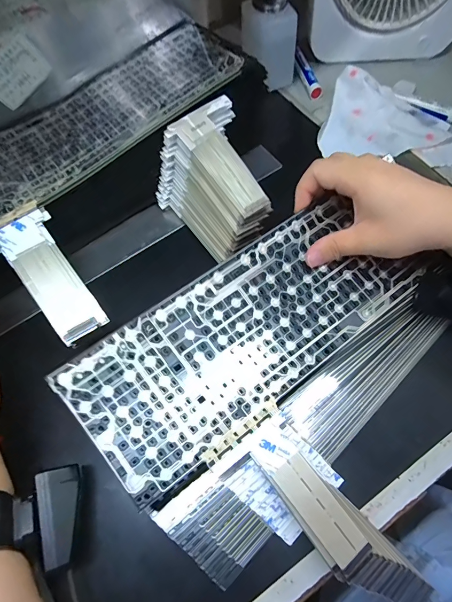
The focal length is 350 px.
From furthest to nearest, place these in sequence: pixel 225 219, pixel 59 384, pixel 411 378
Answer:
pixel 225 219 → pixel 411 378 → pixel 59 384

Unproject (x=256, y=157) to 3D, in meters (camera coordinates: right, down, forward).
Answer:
(0.041, -0.173, 0.453)

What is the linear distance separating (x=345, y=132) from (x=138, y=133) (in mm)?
261

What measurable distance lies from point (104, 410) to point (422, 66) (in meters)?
0.624

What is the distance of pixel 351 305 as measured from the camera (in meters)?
0.301

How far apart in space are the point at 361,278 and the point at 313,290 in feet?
0.157

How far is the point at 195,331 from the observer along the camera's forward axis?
11.19 inches

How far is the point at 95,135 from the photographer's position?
0.369 meters

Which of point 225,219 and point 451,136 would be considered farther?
point 451,136

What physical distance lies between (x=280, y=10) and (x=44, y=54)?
0.257 m

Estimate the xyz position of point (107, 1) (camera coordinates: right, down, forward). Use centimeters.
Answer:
(-11.0, -28.2, 38.1)

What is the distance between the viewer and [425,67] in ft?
1.719

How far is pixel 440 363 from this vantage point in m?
0.300

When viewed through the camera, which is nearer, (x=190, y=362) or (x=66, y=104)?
(x=190, y=362)

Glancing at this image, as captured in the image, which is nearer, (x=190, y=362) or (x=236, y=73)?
(x=190, y=362)

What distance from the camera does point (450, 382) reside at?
29.2 cm

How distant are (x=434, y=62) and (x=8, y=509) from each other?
0.720 m

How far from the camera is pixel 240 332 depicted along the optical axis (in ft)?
0.943

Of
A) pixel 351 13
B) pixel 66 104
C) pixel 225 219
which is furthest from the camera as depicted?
pixel 351 13

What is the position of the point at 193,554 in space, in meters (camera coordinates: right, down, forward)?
(-0.024, 0.191, 0.240)

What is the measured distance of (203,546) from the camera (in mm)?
243

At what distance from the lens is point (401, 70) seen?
1.734 feet
